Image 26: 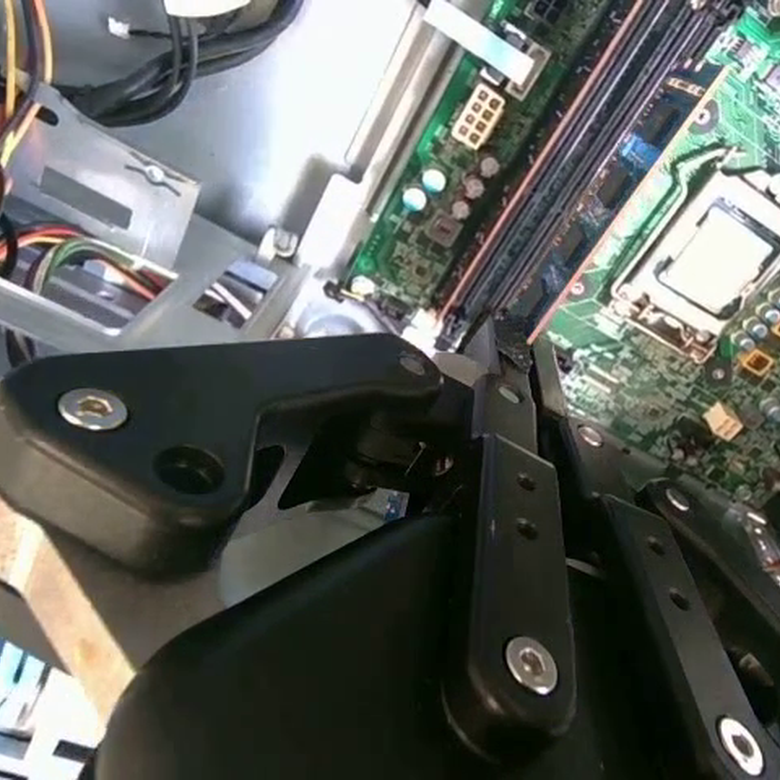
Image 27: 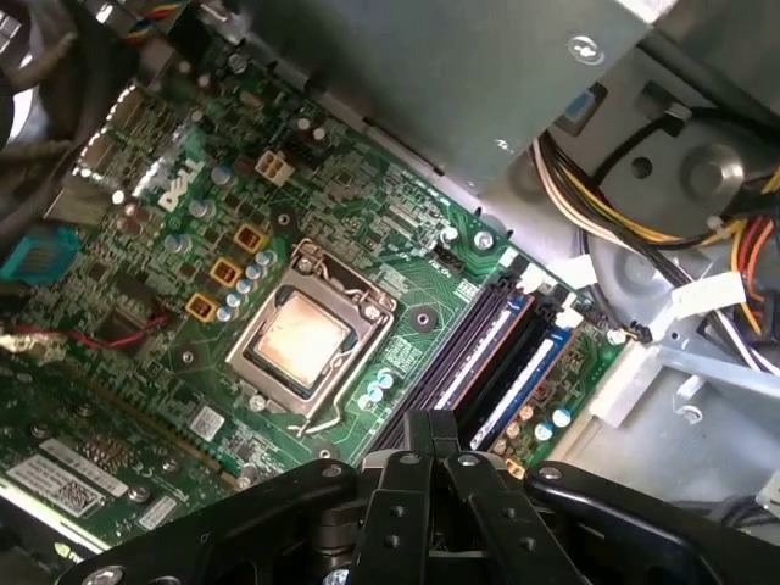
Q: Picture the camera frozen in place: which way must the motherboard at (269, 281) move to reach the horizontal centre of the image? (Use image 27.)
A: Right
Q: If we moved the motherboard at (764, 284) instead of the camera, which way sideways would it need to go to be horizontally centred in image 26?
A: Left
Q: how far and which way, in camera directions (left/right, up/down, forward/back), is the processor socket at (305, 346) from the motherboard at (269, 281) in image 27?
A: 0.6 inches right, 1.1 inches down, 0.0 inches back
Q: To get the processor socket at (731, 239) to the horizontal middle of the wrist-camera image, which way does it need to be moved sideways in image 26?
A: Left
